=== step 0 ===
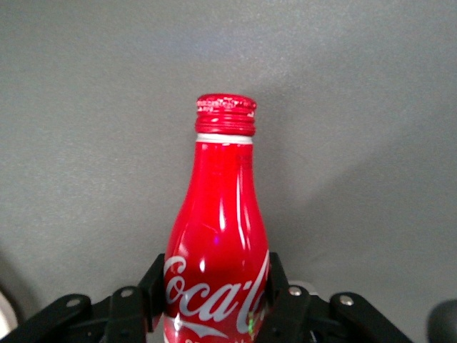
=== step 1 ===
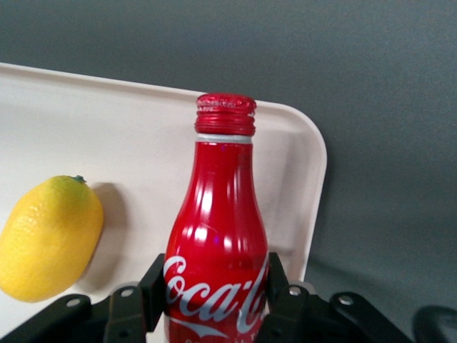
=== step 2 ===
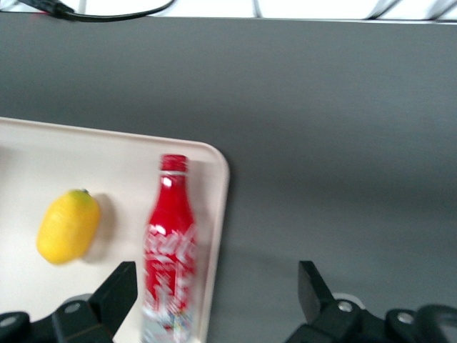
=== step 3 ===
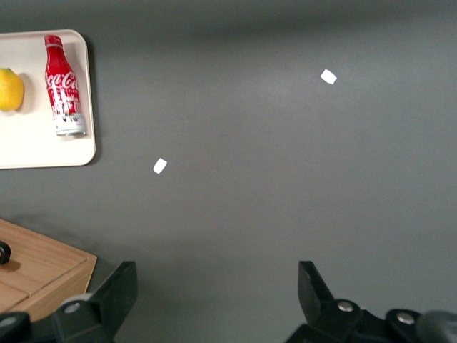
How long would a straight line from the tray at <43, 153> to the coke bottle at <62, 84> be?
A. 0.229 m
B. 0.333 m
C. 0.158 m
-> C. 0.158 m
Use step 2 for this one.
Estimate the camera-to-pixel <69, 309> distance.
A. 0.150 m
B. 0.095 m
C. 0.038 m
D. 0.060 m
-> B. 0.095 m
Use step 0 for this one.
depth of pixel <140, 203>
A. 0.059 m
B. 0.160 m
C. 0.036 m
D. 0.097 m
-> B. 0.160 m
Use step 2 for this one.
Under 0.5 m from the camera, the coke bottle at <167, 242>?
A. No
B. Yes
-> B. Yes
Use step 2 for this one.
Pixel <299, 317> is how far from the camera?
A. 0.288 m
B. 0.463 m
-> A. 0.288 m
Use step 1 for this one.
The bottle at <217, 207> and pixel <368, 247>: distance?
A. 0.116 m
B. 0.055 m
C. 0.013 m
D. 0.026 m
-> A. 0.116 m
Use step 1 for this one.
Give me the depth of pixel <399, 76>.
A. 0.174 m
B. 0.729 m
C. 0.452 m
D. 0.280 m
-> A. 0.174 m
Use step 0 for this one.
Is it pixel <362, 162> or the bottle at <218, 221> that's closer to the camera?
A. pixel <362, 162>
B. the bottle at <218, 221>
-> B. the bottle at <218, 221>
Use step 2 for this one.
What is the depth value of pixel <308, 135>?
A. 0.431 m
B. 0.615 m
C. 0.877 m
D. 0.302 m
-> D. 0.302 m
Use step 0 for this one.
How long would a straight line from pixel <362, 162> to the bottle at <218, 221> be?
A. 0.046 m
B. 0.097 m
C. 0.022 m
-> B. 0.097 m
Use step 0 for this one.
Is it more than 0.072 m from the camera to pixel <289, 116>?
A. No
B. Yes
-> B. Yes
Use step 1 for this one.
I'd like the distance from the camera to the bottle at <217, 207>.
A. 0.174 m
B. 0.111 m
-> B. 0.111 m
